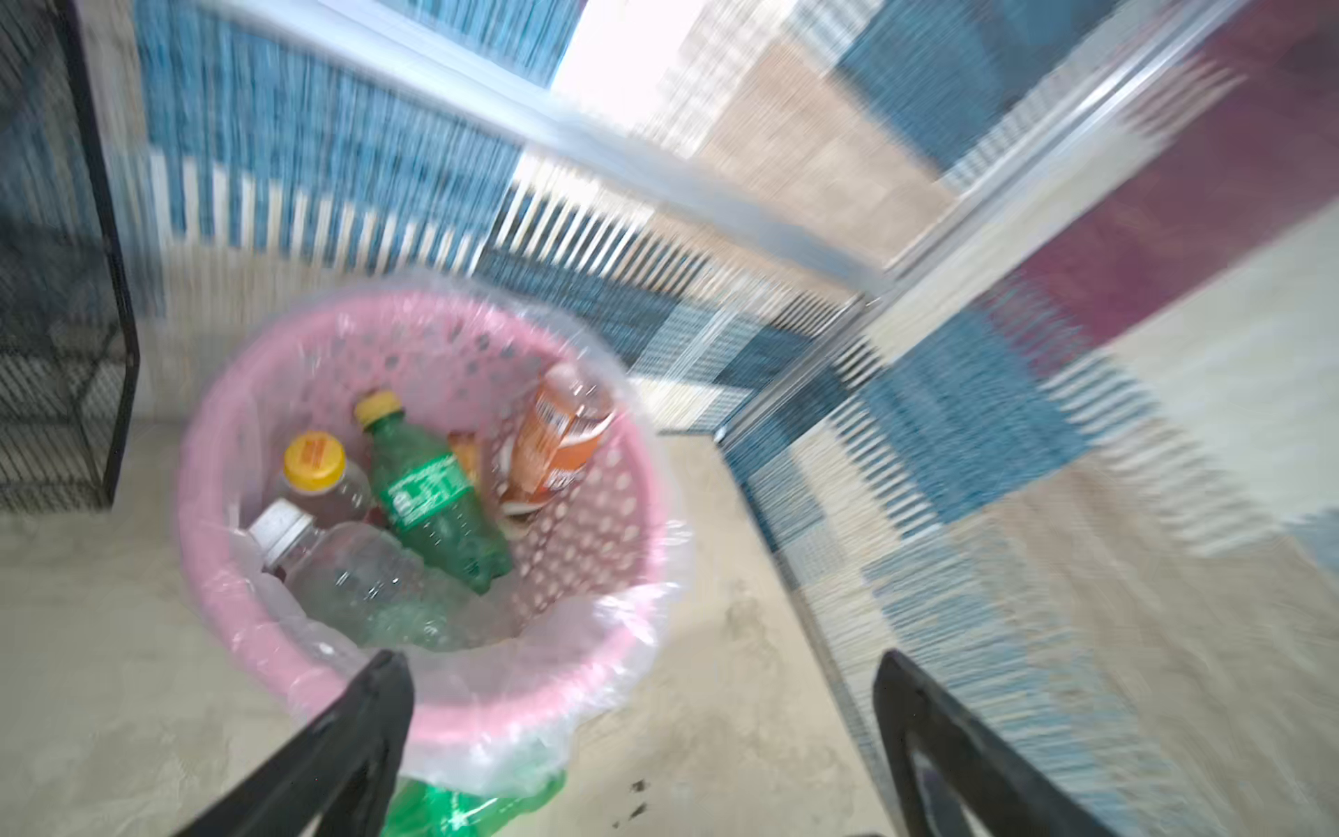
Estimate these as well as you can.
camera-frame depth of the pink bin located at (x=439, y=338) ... 35.3 cm
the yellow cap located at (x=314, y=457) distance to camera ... 27.2 cm
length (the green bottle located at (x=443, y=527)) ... 15.8 cm
